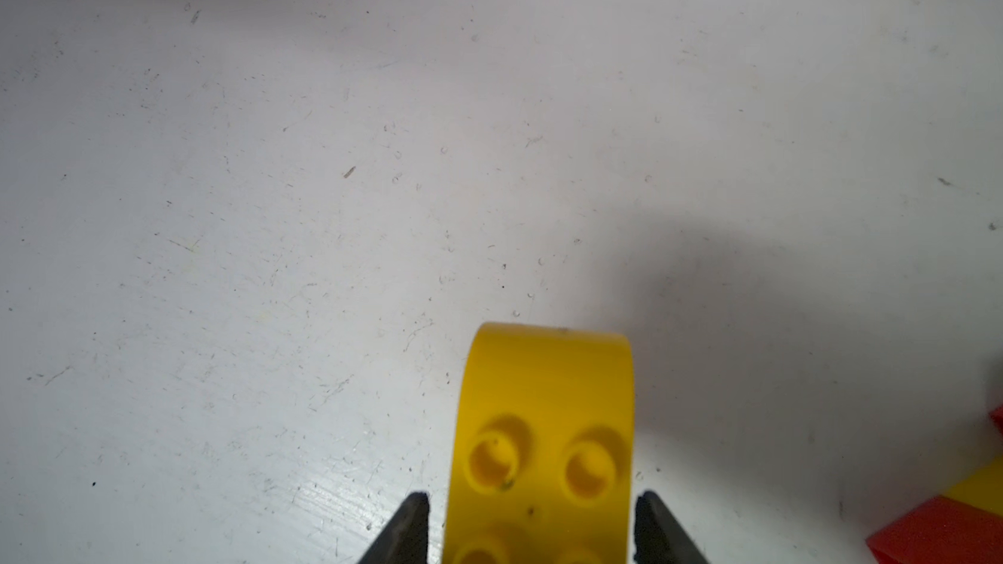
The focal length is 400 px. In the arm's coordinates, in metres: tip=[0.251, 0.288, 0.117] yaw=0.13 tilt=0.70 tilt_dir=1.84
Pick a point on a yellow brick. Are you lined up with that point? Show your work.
Yellow brick: pixel (539, 427)
Spot straight below the gripper: (534, 513)
Error right in the image ≈ 0.005 m
Error up in the image ≈ 0.021 m
Image right, in the arm's axes = (cos(yaw), sin(yaw)) = (cos(0.13), sin(0.13)) = (0.992, 0.130)
Image up, in the arm's axes = (-sin(yaw), cos(yaw)) = (-0.130, 0.992)
Move = error right · image right + error up · image up = 0.005 · (0.992, 0.130) + 0.021 · (-0.130, 0.992) = (0.002, 0.021) m
Target = tip + move = (0.251, 0.288) + (0.002, 0.021) = (0.253, 0.309) m
Length of the move = √(0.002² + 0.021²) = 0.021 m
Lined up (within 0.02 m)? 0.021 ≥ 0.02, so no
